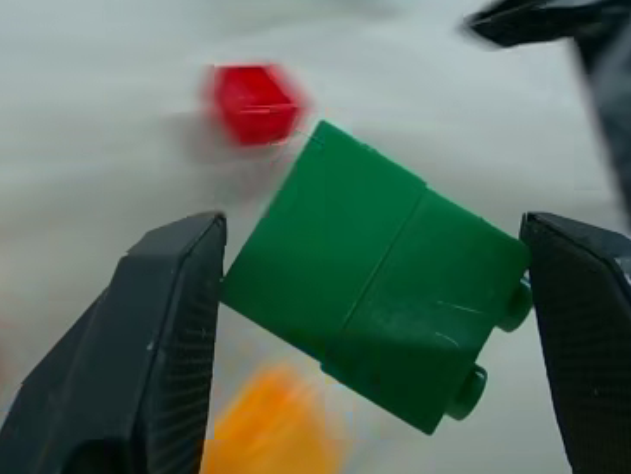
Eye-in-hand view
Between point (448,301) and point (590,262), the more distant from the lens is point (448,301).
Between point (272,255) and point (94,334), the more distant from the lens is point (272,255).
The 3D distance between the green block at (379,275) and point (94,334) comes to two inches.
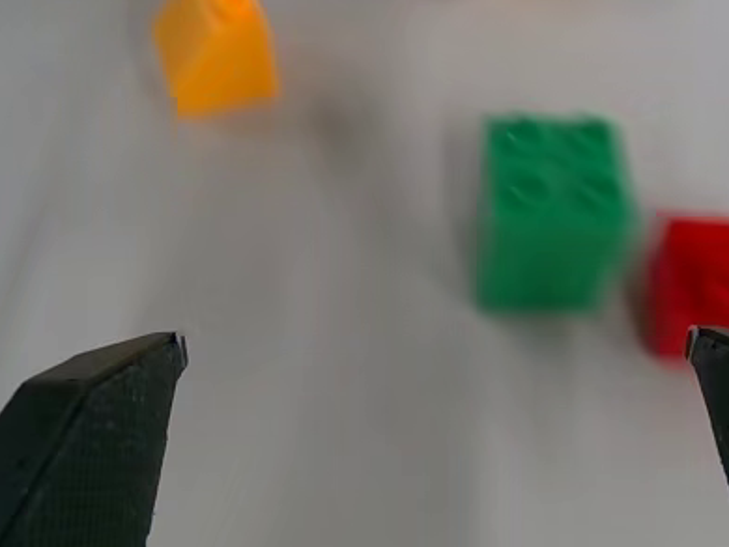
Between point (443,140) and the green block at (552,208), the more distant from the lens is point (443,140).
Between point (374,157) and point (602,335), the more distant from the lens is point (374,157).
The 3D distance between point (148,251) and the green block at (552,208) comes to four inches.
